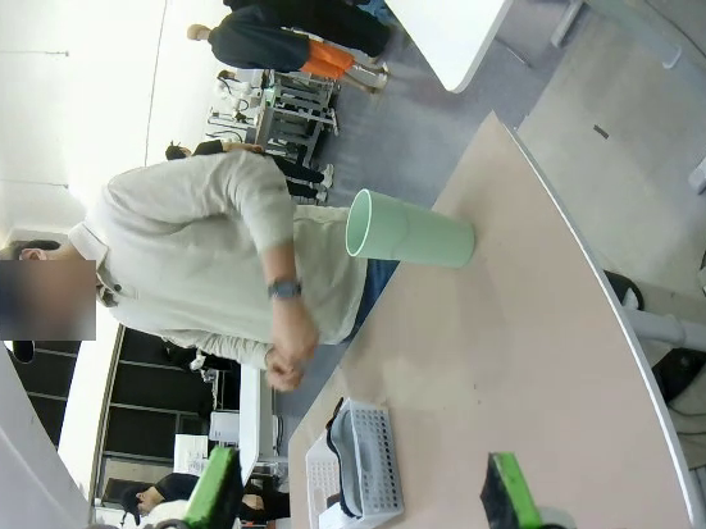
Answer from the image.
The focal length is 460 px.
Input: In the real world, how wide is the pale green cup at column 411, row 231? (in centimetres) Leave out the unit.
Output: 7.2
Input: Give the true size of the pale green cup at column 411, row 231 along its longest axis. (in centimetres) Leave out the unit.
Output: 17.2
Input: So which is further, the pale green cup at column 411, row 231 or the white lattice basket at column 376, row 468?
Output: white lattice basket
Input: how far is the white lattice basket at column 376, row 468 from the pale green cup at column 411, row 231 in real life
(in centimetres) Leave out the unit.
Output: 37.7
